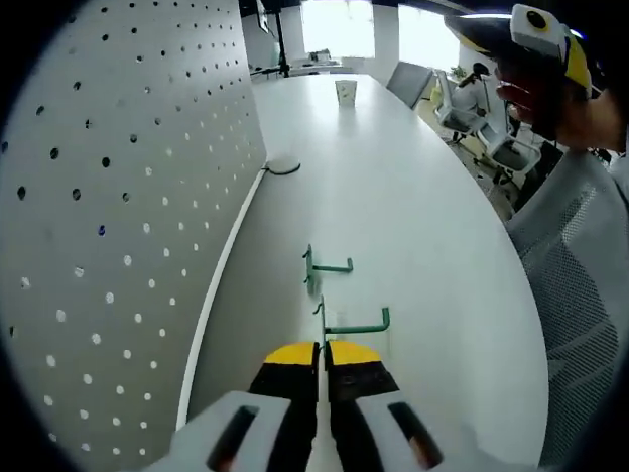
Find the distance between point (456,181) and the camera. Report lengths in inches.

11.0 in

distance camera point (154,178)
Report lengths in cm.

10.9 cm

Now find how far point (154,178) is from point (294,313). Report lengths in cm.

15.1 cm

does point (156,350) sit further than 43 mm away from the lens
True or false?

true

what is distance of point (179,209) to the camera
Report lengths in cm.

14.0 cm

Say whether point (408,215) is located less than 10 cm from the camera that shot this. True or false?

false

